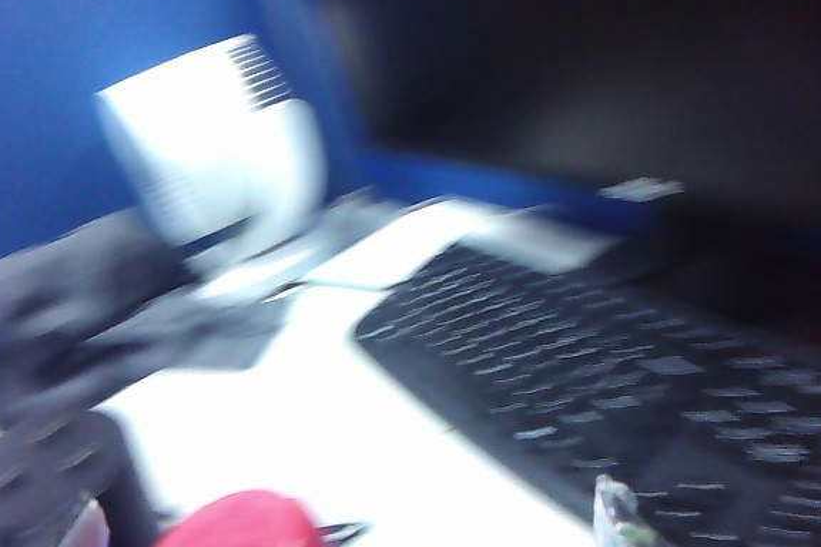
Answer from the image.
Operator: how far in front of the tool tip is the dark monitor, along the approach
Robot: about 10.9 inches
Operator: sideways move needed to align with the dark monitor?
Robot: 4.0 inches right
